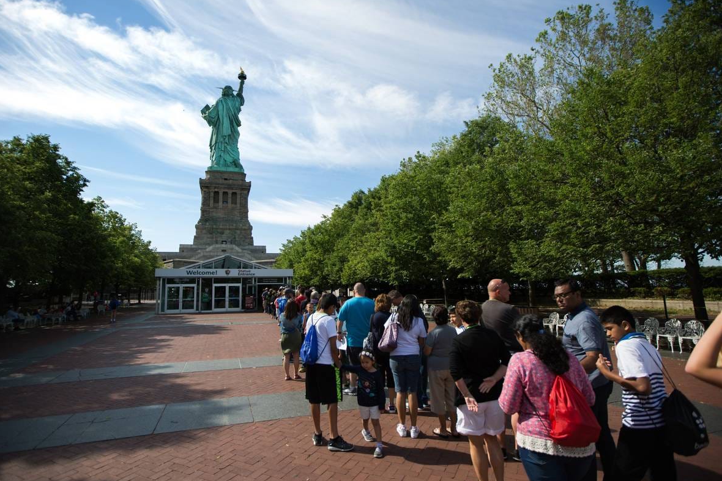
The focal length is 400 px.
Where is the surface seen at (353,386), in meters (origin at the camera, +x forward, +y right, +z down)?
(7.39, -0.13, 2.72)

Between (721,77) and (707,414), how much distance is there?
457 inches

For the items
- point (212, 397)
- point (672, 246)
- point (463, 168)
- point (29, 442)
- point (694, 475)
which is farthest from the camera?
point (463, 168)

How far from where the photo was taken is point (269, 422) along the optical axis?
5.83 m

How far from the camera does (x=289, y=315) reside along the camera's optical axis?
766 centimetres

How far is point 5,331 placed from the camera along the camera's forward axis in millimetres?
17707

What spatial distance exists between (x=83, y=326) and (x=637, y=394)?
23.6 metres

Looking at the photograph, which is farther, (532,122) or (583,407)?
(532,122)

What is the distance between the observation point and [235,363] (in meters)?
9.85

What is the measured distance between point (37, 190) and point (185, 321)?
10359mm

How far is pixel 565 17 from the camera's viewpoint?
68.7 feet

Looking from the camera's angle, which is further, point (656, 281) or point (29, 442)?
point (656, 281)

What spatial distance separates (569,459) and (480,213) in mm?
16851

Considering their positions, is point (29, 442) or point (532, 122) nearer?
point (29, 442)

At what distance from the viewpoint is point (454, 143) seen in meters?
31.3

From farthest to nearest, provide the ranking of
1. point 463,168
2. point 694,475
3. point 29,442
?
point 463,168
point 29,442
point 694,475

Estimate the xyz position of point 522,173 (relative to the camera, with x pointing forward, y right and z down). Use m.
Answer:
(16.58, 6.70, -2.80)

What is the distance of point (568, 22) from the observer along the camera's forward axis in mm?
21034

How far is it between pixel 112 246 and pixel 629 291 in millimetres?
34796

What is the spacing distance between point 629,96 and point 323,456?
14592mm

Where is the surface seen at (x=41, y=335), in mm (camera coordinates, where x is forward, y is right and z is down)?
(15943, -13127, 3917)

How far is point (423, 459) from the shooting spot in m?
4.55

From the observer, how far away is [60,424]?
5.65 meters
